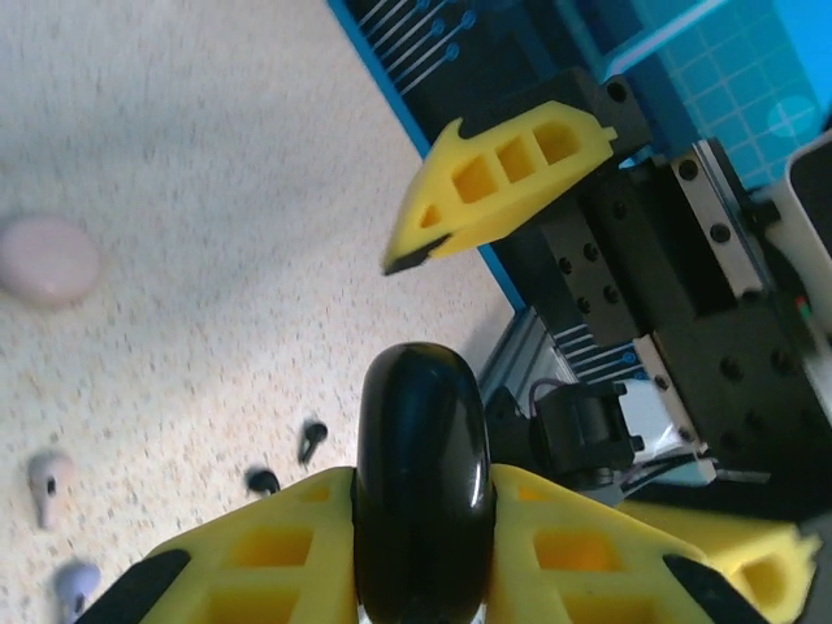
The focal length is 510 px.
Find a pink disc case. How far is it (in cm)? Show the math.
Pixel: (46, 260)
Endpoints: (50, 216), (50, 306)
Size in pixels = 306 − 216 = 90 px
Real size ≈ 4.8 cm
Depth = focal length × real size / size in pixels = 510 × 4.8 / 90 = 27.2 cm
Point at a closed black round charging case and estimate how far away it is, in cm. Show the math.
Pixel: (424, 455)
Endpoints: (355, 482), (490, 482)
Size in pixels = 490 − 355 = 135 px
Real size ≈ 1.9 cm
Depth = focal length × real size / size in pixels = 510 × 1.9 / 135 = 7.2 cm
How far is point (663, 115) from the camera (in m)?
0.609
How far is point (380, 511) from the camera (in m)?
0.067
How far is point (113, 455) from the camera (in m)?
0.263
